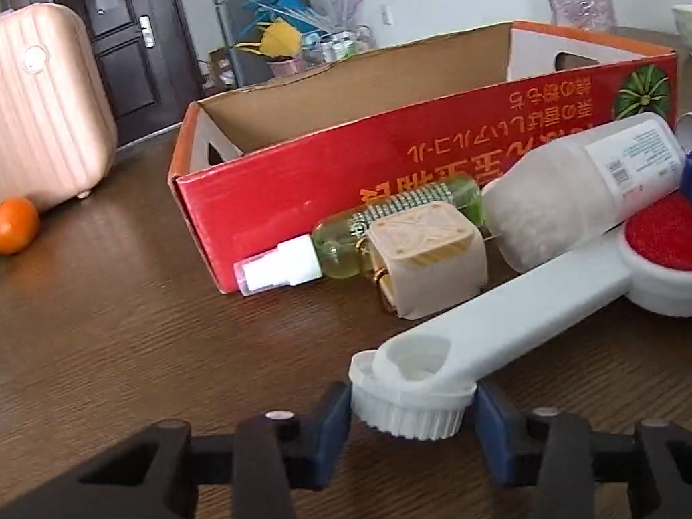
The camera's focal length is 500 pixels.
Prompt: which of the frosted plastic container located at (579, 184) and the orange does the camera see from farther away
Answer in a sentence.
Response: Between the frosted plastic container located at (579, 184) and the orange, the one lying at greater depth is the orange.

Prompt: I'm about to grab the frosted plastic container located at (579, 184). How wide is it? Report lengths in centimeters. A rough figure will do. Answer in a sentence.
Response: For the frosted plastic container located at (579, 184), the width is 4cm.

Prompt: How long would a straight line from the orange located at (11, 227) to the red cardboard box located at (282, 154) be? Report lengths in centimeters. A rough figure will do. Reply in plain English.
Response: Straight-line distance, the orange located at (11, 227) to the red cardboard box located at (282, 154): 37cm.

